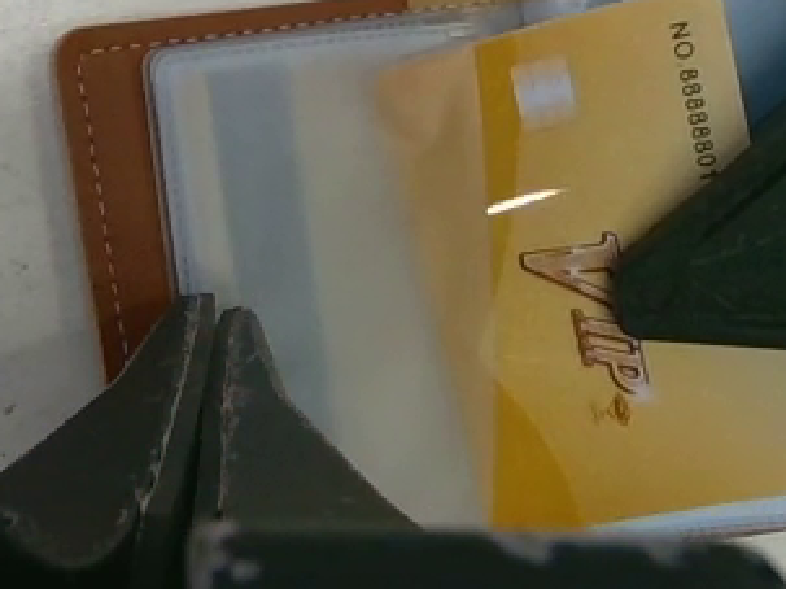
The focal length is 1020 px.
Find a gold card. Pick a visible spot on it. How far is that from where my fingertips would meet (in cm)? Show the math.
Where the fingertips would meet: at (214, 329), depth ≈ 14.9 cm
Gold card: at (546, 141), depth ≈ 15.9 cm
Forward = object depth - fingertip depth = 15.9 - 14.9 = 1.0 cm
Right of the fingertips ≈ 5.1 cm
Down from the fingertips ≈ -2.8 cm
Straight-line distance = √(forward² + right² + down²) = √(1.0² + 5.1² + (-2.8)²) = 5.9 cm
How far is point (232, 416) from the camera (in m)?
0.099
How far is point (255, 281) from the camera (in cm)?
16.0
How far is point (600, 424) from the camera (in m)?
0.164
